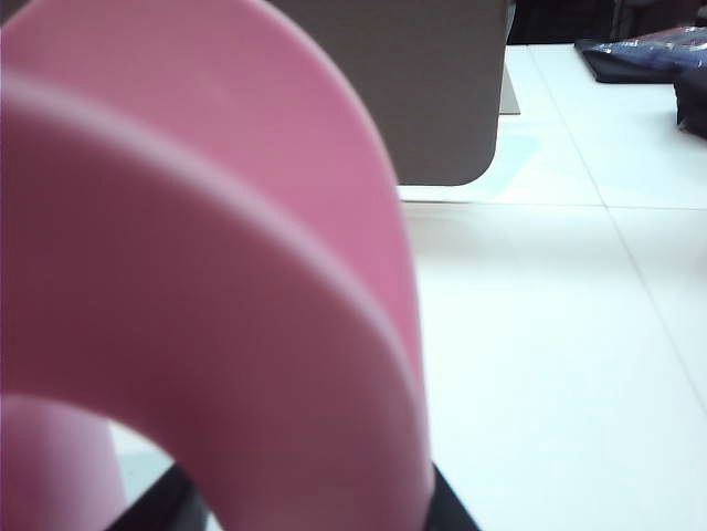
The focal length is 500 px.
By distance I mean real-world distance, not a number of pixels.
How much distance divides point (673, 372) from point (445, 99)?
25.2cm

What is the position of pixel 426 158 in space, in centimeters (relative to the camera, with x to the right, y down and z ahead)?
(5.8, -9.1, 43.6)

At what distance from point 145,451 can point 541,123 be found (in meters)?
0.580

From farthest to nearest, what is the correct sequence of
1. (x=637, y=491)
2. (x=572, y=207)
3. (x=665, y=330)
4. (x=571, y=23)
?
(x=571, y=23)
(x=572, y=207)
(x=665, y=330)
(x=637, y=491)

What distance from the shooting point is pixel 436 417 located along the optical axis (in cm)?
26.5

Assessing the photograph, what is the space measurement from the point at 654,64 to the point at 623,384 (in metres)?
0.692

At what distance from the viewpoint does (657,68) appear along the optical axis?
0.768m

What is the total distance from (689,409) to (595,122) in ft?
1.517

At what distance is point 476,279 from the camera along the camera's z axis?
0.365 m

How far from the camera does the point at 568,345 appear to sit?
0.304m

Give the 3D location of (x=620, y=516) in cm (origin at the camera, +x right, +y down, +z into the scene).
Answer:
(11.2, 10.8, 21.6)

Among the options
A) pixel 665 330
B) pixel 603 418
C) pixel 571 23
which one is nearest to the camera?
pixel 603 418

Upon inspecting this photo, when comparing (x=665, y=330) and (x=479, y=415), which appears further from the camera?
(x=665, y=330)

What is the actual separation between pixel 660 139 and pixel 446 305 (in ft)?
1.306

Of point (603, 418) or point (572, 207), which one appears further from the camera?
point (572, 207)

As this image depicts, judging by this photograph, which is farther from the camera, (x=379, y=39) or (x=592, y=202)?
(x=592, y=202)

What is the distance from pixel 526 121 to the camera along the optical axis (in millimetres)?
646

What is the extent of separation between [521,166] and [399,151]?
6.53 inches

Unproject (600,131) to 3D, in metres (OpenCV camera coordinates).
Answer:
(0.288, -0.159, 0.605)

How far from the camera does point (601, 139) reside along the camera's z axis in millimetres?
580

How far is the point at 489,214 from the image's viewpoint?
44.6cm

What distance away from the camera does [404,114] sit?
1.362ft

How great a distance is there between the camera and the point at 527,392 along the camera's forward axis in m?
0.276
